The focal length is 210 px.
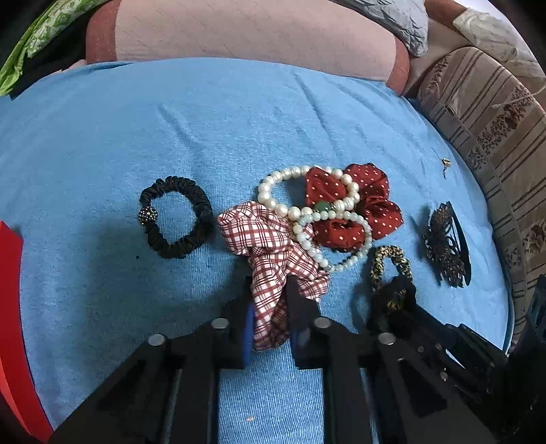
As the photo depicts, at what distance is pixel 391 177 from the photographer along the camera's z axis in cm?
21.6

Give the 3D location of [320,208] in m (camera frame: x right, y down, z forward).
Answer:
(0.033, -0.014, 0.142)

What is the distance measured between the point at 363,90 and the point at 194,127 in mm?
364

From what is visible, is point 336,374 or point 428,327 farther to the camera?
point 428,327

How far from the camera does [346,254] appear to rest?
0.15 meters

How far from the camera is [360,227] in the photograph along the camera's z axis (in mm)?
140

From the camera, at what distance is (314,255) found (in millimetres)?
129

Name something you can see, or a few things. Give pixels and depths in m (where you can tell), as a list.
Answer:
- bead (178, 219): 0.132 m
- blue cloth (137, 136): 0.151 m
- red box (10, 290)
- red-and-white plaid scrunchie (266, 239): 0.107 m
- red dotted scrunchie (361, 210): 0.153 m
- pink cushion (256, 35)

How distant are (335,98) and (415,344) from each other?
0.33m

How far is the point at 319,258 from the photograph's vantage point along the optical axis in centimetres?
13.1

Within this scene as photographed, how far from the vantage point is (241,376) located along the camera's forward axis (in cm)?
10.0

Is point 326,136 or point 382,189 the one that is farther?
point 326,136

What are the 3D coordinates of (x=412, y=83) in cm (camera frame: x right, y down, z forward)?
(41.2, -42.3, 39.8)

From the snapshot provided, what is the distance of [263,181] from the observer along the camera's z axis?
0.16 meters

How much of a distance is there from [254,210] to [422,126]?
1.570ft

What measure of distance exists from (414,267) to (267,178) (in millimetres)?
166

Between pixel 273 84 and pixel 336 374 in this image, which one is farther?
pixel 273 84

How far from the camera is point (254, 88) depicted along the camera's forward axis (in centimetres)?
22.8
